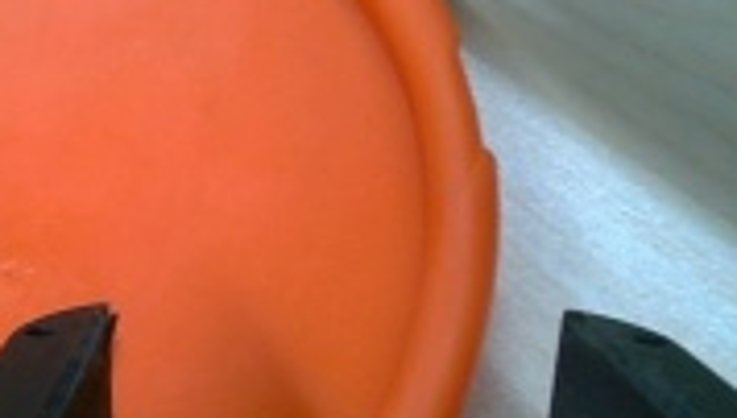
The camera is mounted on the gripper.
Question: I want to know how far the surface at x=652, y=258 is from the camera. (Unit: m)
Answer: 0.128 metres

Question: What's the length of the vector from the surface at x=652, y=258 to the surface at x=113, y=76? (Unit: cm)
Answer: 8.5 centimetres

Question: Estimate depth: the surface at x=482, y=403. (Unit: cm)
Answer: 12.3 centimetres

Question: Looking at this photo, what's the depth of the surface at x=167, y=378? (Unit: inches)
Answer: 4.6 inches

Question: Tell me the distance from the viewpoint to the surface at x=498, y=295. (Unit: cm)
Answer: 12.9 centimetres

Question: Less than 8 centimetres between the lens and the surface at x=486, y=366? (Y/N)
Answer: N

